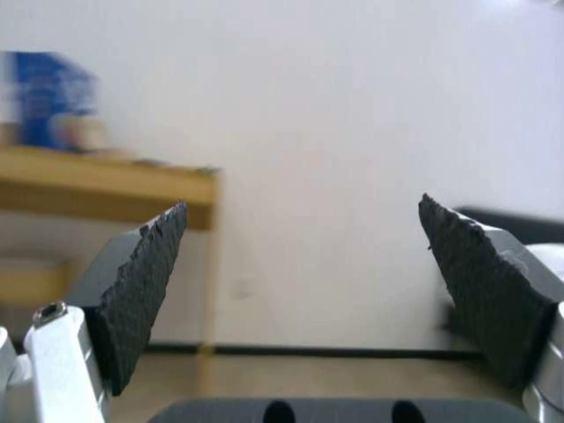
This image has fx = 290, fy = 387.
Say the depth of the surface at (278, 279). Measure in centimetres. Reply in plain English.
The surface at (278, 279) is at a depth of 186.1 cm.

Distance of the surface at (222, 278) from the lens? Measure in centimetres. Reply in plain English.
The surface at (222, 278) appears at a camera distance of 175.9 cm.

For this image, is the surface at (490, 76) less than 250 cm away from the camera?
Yes

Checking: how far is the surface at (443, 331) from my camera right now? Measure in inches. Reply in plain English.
The camera sees the surface at (443, 331) at a depth of 84.8 in.

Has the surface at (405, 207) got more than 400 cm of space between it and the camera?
No

